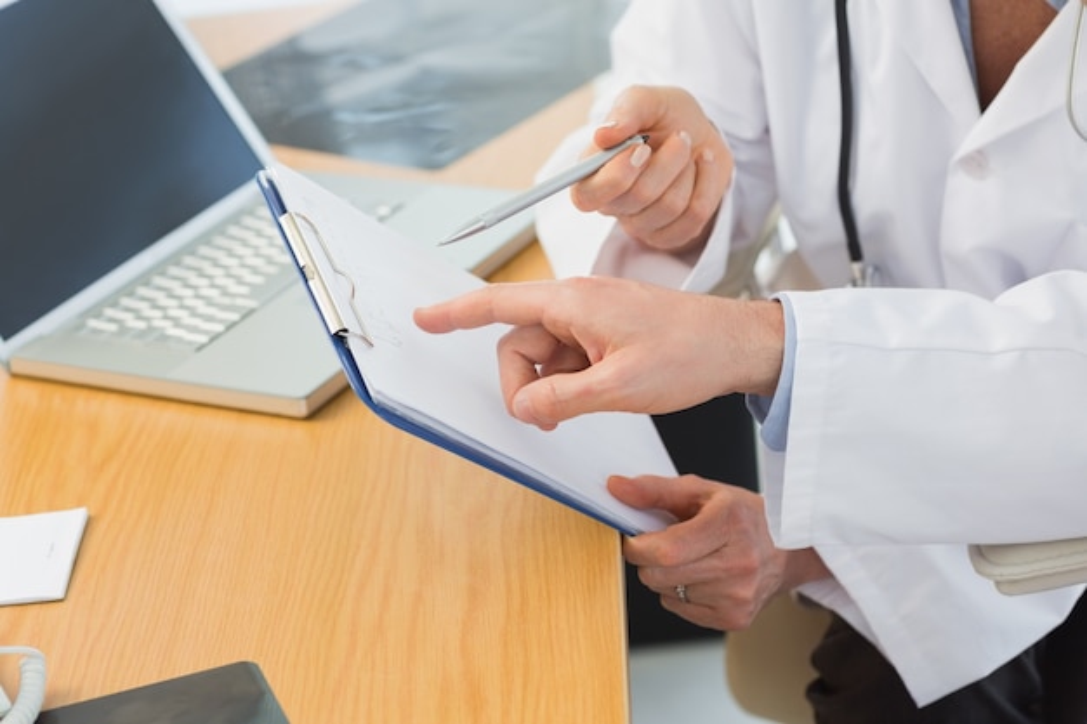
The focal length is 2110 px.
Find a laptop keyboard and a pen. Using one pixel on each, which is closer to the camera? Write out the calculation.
Laptop keyboard: at (200, 289), depth ≈ 135.1 cm
Pen: at (542, 190), depth ≈ 119.3 cm
Comparison: 119.3 < 135.1
Answer: pen
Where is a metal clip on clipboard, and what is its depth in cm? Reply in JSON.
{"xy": [320, 282], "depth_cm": 103.3}
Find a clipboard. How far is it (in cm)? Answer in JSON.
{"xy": [452, 363], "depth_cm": 110.1}
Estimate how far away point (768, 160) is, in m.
1.49
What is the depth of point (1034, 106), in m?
1.28
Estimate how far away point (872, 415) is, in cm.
113.1
